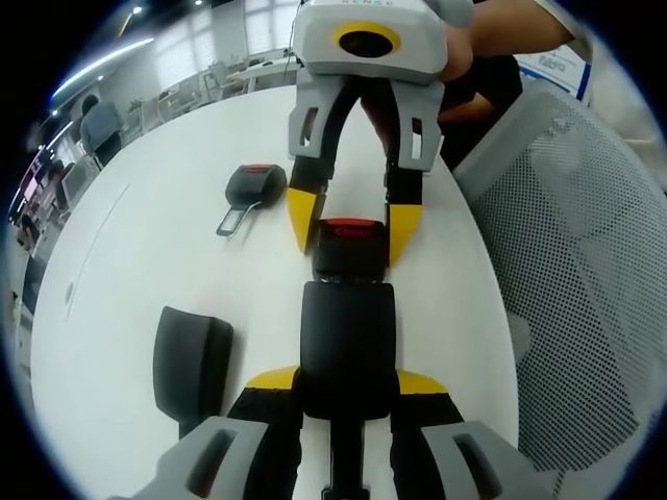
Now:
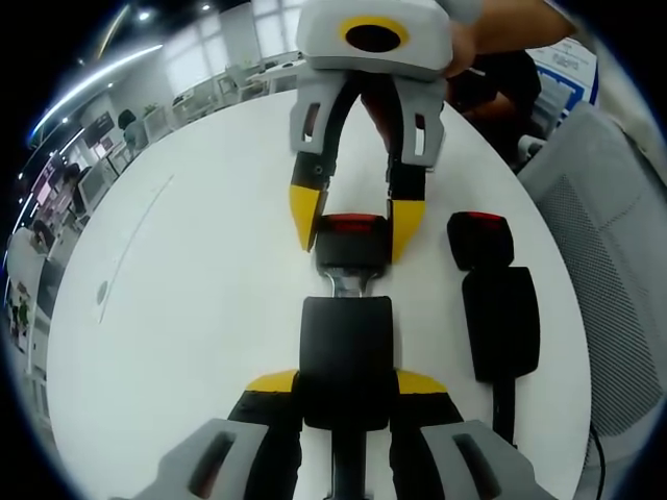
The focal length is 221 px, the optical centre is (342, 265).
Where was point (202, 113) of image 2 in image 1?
[186, 109]
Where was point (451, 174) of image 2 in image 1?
[358, 173]
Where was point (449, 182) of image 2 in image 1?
[350, 182]
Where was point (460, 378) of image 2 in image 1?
hidden
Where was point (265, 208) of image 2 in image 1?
[174, 218]
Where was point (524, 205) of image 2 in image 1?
[451, 204]
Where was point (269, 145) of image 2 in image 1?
[201, 153]
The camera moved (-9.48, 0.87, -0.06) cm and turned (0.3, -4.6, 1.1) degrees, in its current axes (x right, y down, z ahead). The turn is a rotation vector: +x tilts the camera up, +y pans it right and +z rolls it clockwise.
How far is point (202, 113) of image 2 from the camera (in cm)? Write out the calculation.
Match in image 1: (186, 109)
Lens distortion: too large to triangulate
Depth: about 229.0 cm
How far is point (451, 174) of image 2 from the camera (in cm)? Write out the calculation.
Match in image 1: (358, 173)
Lens distortion: too large to triangulate
Depth: about 22.0 cm
